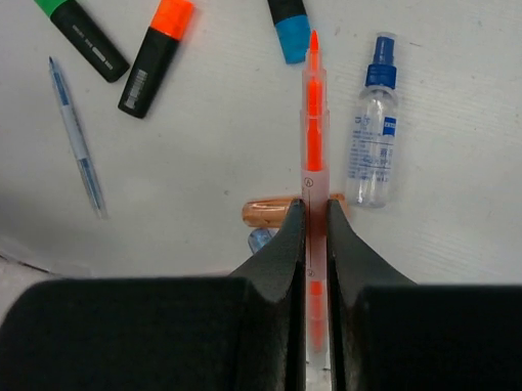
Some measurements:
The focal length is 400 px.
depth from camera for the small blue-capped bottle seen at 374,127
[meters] 0.296 m
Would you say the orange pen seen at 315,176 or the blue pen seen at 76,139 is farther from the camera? the blue pen
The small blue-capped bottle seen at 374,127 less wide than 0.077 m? yep
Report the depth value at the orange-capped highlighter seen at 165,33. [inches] 12.6 in
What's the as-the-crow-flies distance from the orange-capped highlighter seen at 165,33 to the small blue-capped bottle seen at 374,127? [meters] 0.183 m
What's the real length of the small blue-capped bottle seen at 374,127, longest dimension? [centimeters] 13.1 cm
